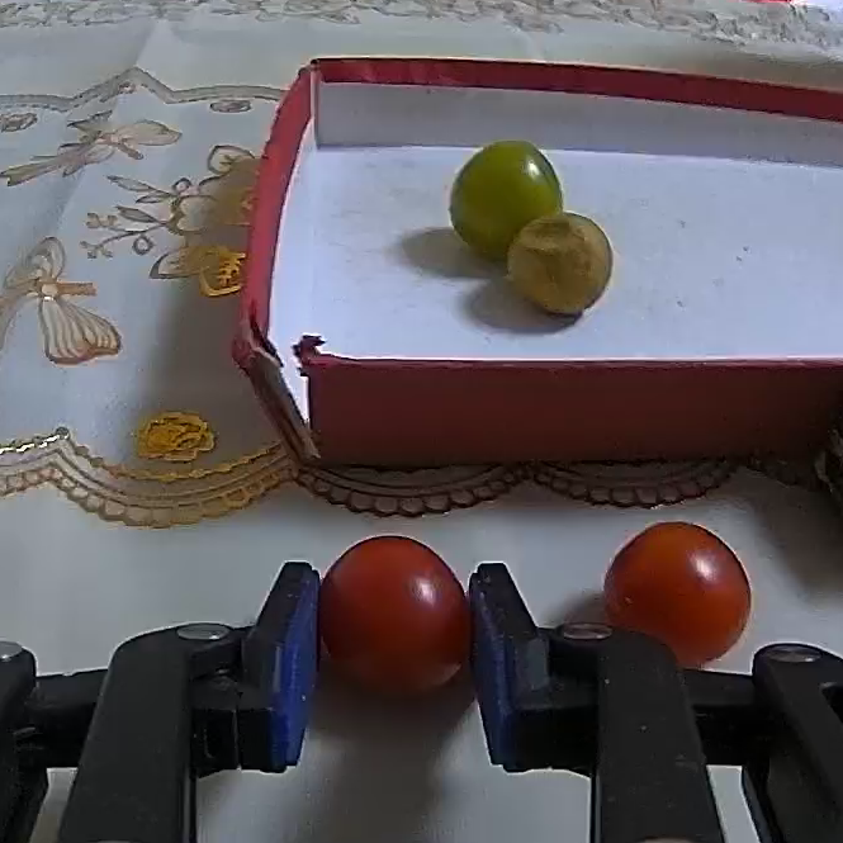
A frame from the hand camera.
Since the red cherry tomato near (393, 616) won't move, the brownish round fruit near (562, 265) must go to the left in the image to meet it.
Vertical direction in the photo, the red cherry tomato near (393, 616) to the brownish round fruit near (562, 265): up.
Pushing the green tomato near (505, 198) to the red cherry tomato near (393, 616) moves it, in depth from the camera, closer
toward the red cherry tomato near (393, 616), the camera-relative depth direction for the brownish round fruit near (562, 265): closer
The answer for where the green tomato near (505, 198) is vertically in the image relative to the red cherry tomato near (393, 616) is up.
